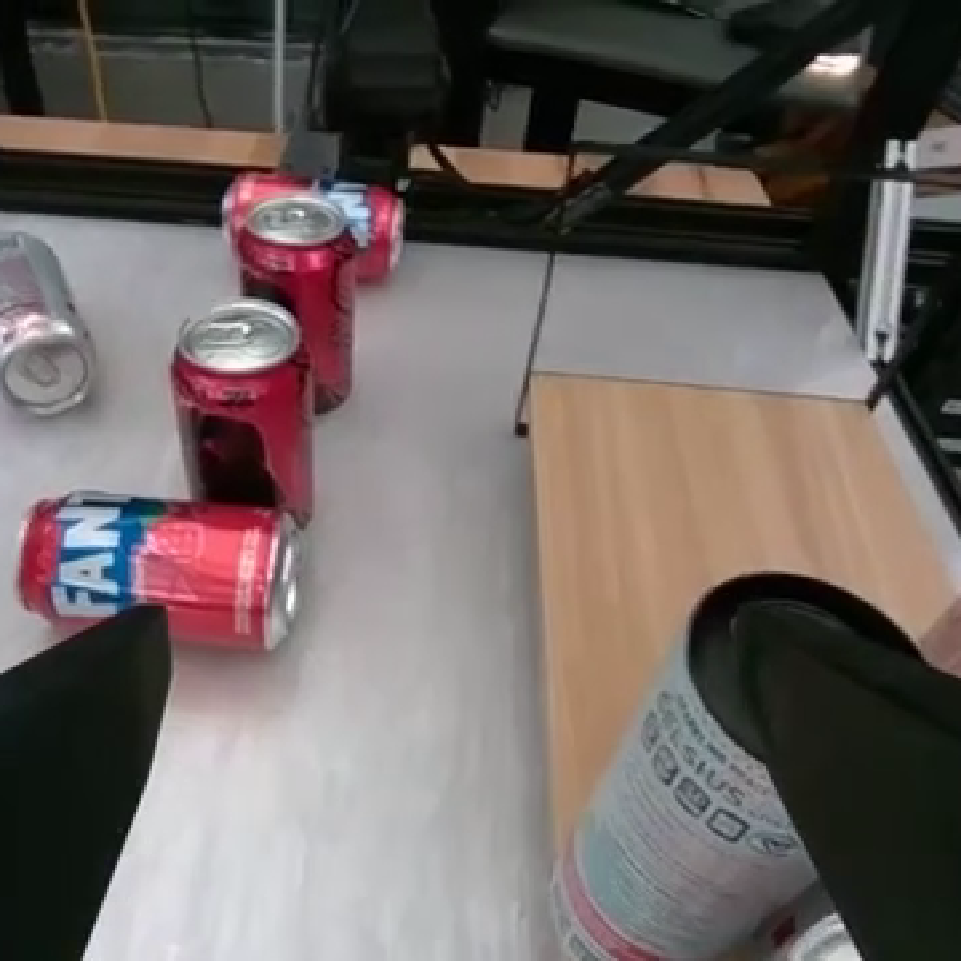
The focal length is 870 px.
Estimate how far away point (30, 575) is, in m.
0.380
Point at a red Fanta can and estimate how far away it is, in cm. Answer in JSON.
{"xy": [121, 551], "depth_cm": 37.7}
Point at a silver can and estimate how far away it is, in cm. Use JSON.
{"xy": [30, 332], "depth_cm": 48.6}
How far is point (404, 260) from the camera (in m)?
0.662
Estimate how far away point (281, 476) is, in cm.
41.6
